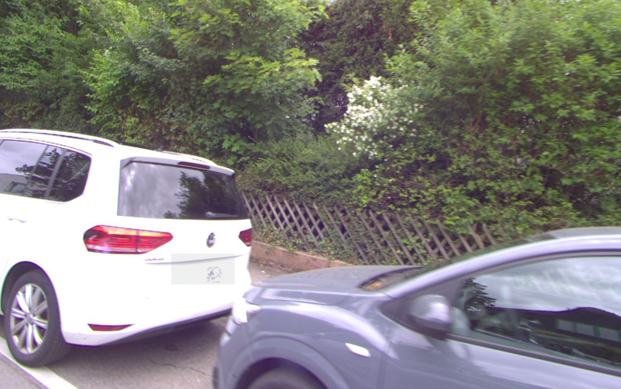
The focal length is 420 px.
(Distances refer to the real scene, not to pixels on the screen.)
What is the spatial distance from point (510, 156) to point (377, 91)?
2.00 meters

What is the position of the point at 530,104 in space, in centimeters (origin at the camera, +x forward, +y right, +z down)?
(454, 243, -96)

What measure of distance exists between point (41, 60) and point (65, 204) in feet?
32.8

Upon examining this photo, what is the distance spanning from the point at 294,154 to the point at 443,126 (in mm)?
2485

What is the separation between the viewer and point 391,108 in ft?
18.2

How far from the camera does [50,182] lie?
3172 mm

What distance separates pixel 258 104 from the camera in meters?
6.88

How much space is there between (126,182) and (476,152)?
12.9ft

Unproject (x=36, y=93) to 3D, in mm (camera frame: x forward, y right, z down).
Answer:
(10547, -6661, -2386)

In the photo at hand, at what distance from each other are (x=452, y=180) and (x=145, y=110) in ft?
21.6

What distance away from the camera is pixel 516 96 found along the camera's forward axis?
15.4 feet

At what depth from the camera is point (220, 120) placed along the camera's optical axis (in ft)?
24.2

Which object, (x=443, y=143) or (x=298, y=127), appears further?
(x=298, y=127)

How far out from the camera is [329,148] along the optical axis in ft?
25.4

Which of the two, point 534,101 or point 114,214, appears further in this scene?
point 534,101

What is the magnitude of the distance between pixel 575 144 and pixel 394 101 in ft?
7.35

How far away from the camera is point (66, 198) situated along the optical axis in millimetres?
3022

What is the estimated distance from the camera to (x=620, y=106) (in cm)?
463

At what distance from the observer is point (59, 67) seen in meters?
10.1

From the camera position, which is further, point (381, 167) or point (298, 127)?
point (298, 127)

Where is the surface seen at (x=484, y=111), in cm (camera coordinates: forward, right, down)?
(495, 209, -95)

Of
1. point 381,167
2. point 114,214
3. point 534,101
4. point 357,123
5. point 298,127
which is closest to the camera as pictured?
point 114,214

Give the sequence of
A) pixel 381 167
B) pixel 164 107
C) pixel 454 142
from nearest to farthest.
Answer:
pixel 454 142 < pixel 381 167 < pixel 164 107
